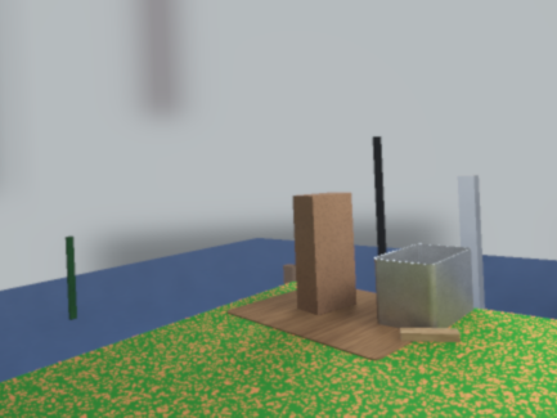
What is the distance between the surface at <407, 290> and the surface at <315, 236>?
Roughly 21 cm.
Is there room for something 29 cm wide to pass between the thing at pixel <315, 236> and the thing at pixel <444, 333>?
No.
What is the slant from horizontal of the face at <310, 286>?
Roughly 90 deg.
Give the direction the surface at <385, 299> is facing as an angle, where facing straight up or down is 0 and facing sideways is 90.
Roughly 90 deg.
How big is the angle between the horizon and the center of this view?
Roughly 5 deg.
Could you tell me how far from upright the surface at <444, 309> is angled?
Roughly 0 deg.
